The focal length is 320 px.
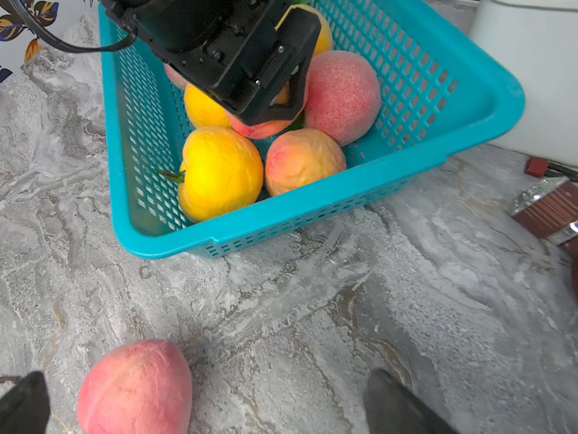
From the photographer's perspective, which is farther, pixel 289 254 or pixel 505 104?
pixel 289 254

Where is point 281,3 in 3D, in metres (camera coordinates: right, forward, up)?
(-0.006, 0.188, 0.116)

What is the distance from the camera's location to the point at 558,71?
25.4 cm

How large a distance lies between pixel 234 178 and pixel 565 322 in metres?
0.240

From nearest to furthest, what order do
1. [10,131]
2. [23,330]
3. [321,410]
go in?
[321,410], [23,330], [10,131]

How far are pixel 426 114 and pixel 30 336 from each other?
388mm

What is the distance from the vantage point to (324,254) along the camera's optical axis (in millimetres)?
292

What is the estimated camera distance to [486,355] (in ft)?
0.850

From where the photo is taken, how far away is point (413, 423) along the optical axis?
87 mm

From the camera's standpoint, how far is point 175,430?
0.191 metres

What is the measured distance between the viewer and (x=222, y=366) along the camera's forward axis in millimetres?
251

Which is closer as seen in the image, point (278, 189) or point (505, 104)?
point (505, 104)

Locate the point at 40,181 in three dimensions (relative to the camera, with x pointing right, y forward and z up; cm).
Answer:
(-31.1, 34.2, 4.1)

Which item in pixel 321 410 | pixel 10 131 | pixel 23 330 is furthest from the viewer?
pixel 10 131

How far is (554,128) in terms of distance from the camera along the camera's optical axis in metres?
0.291

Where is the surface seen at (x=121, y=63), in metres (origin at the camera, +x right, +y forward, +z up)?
(-0.169, 0.292, 0.146)

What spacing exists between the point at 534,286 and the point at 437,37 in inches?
7.02

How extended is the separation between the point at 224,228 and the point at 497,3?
0.700 ft

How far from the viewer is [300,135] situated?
0.872 ft

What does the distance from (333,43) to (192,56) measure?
8.65 inches

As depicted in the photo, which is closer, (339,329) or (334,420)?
(334,420)

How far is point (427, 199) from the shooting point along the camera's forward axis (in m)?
0.314

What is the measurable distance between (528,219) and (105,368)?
1.017 ft
